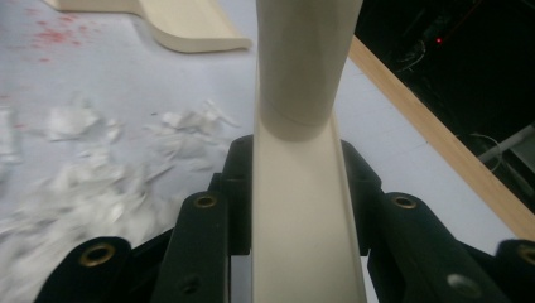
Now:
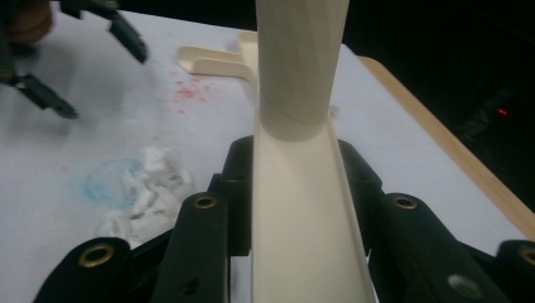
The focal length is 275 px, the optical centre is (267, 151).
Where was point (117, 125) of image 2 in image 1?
out of view
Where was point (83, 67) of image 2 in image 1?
out of view
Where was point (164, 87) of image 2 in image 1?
[18, 30]
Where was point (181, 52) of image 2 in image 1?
out of view
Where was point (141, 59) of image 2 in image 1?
out of view
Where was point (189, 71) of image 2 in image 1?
[56, 7]
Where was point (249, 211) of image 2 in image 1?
on the gripper
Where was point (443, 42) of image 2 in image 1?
out of view
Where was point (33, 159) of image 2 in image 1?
out of view
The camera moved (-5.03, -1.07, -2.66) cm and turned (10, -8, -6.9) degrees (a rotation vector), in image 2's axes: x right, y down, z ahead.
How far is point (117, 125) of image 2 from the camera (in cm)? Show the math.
Same point in image 1: out of view, so can't triangulate
Depth ≈ 24.0 cm
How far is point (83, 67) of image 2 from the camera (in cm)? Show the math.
Same point in image 1: out of view, so can't triangulate
Depth ≈ 27.9 cm
